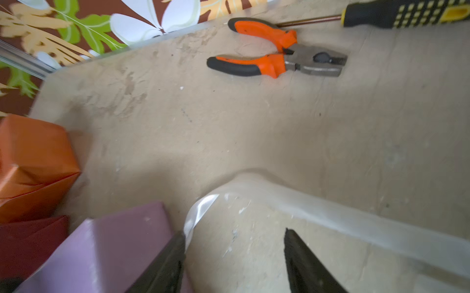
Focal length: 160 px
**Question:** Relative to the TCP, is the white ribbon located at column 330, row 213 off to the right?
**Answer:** Yes.

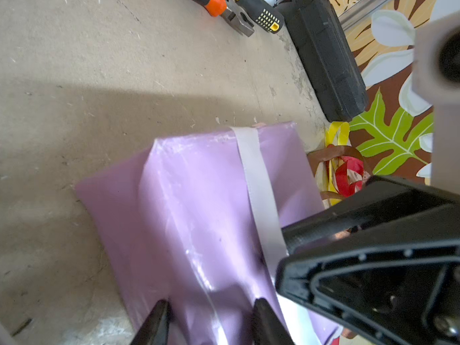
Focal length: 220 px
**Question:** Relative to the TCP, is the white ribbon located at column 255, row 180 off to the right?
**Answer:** Yes.

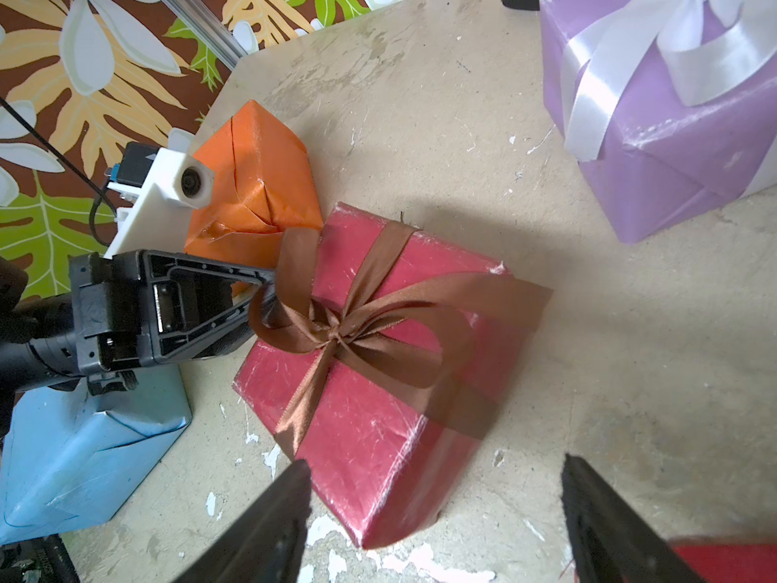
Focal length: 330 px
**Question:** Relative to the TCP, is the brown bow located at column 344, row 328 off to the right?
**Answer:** No.

